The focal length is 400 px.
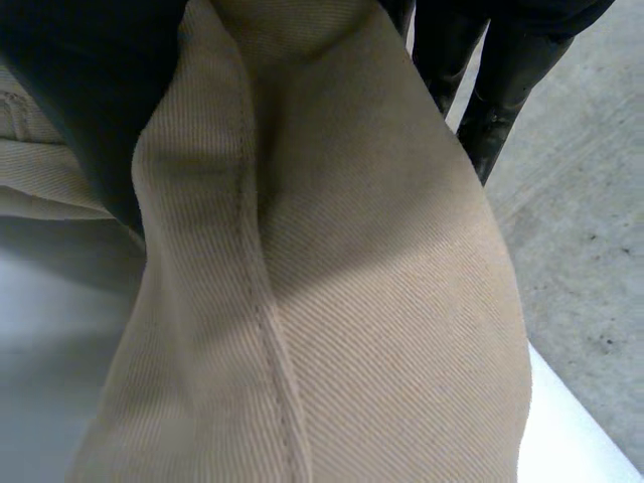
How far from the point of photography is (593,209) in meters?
0.523

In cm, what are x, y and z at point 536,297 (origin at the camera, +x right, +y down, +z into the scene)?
(30.6, 8.3, 55.2)

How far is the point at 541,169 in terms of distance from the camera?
22.13 inches

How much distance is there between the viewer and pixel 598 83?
53.1 centimetres

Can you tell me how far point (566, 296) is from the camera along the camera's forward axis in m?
0.532

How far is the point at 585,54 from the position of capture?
1.780 ft

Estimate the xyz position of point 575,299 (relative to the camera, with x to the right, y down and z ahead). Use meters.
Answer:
(0.343, 0.082, 0.526)

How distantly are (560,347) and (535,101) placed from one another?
13.81 inches

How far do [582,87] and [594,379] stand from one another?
15.47 inches

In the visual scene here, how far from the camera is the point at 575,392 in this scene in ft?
1.694

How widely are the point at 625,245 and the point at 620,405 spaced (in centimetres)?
20.0

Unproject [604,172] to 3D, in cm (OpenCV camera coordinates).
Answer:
(37.8, -8.7, 51.9)

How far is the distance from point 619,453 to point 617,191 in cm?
32.2

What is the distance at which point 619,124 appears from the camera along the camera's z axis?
514 millimetres

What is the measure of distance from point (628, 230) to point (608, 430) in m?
0.253

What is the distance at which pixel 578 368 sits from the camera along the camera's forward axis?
0.517m

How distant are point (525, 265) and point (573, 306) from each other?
0.258ft

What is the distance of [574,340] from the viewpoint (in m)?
0.522
